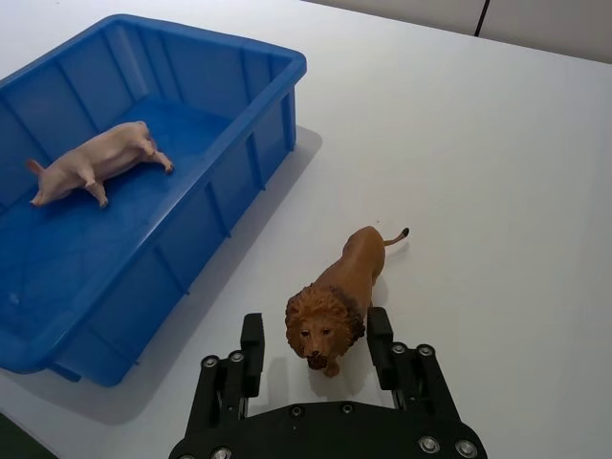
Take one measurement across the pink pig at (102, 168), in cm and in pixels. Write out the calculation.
Real size ≈ 9.0 cm
Edge pixels: (34, 196), (157, 147)
Apparent size = √((157 − 34)² + (196 − 147)²) = 132 px
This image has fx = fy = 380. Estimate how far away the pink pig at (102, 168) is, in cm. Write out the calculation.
Depth = focal length × real size ÷ apparent size = 380 × 9.0 ÷ 132 = 25.9 cm
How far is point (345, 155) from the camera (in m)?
0.302
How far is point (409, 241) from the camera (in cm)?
24.8
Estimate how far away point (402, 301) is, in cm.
22.2
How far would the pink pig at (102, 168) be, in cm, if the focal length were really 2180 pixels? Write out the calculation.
Depth = focal length × real size ÷ apparent size = 2180 × 9.0 ÷ 132 = 148.6 cm
